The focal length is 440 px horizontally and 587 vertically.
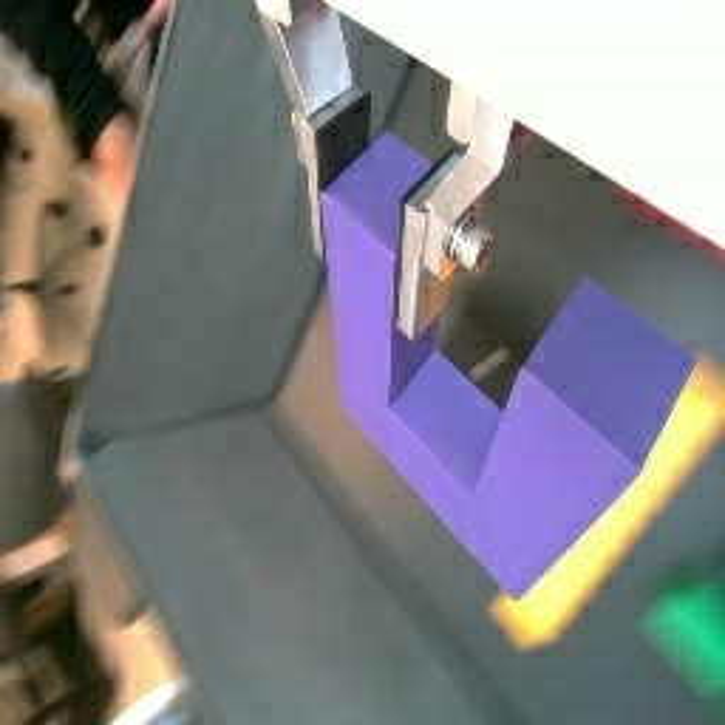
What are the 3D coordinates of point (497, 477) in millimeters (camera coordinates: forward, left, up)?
(140, -45, -27)

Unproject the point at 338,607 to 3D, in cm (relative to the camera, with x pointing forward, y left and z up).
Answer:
(45.6, 1.7, -19.1)

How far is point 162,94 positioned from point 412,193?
38.4 centimetres

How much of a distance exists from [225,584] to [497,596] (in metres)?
0.278

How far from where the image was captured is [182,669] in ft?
1.444

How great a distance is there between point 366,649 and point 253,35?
1.495ft

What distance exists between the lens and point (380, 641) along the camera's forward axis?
44.2 cm

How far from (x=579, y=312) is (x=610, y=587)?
33.3 cm

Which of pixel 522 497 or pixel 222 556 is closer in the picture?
pixel 522 497

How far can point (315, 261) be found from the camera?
490mm

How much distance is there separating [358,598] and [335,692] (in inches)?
2.69

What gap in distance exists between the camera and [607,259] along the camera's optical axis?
35.5 centimetres

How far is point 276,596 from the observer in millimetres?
462

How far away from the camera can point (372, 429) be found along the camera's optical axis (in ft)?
0.647

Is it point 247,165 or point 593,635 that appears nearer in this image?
point 593,635

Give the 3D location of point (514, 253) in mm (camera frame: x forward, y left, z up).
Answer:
(394, -142, 73)

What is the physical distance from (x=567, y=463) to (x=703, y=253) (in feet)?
0.996

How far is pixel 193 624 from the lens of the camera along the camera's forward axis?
0.453m

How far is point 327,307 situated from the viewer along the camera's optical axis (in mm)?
506

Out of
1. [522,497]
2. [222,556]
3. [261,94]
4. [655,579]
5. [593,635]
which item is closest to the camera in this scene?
[522,497]

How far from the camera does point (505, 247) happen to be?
0.398 metres

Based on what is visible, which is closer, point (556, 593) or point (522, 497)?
point (522, 497)

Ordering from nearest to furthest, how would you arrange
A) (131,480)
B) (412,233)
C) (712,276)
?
(412,233) → (712,276) → (131,480)
